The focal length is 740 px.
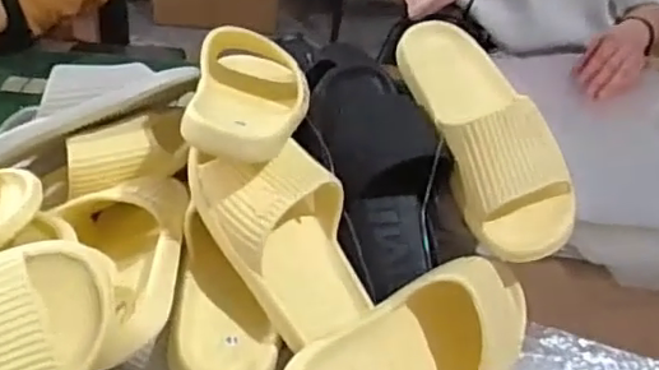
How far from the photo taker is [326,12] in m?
2.406

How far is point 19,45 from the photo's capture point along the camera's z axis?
3.364ft

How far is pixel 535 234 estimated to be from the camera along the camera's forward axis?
63.0cm

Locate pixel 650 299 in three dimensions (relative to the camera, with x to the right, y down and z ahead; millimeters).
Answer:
(326, 116, 761)

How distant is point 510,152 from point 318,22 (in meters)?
1.884

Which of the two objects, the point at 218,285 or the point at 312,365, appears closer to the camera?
the point at 312,365

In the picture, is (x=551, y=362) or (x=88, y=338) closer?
(x=88, y=338)

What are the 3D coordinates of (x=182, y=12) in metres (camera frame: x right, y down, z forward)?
(-0.458, -0.540, 2.309)

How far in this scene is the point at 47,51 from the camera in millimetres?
1057

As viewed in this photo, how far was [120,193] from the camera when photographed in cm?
62.2

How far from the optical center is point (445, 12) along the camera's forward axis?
1.271 m

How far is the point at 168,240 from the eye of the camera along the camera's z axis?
597 mm

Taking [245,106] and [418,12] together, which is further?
[418,12]

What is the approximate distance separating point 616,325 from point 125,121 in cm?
53.4

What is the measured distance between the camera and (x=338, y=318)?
0.582 m

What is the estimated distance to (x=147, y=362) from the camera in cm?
59.3

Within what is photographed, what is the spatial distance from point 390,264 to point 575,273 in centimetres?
25.0

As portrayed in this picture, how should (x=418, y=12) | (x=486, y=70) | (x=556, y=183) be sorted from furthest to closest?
1. (x=418, y=12)
2. (x=486, y=70)
3. (x=556, y=183)

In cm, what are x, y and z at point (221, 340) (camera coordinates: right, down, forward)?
(-8.5, 12.1, 57.9)

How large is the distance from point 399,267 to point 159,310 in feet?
0.691

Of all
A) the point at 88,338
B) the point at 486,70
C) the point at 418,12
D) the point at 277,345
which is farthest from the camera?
the point at 418,12

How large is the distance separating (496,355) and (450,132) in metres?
0.194

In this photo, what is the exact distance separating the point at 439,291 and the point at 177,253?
0.689 ft
